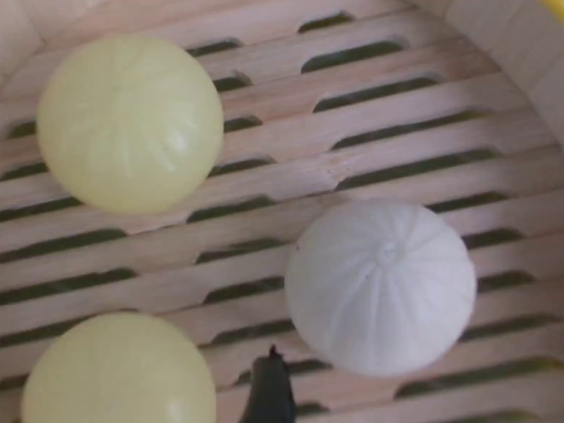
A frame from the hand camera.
Q1. Taking x to grow rightward, would the offset dx = x_object - x_centre for the white bun be positive or negative?
A1. positive

Q2. Suppose I flip the picture like a mirror. Where does the white bun land relative to the slats: right or left?
A2. left

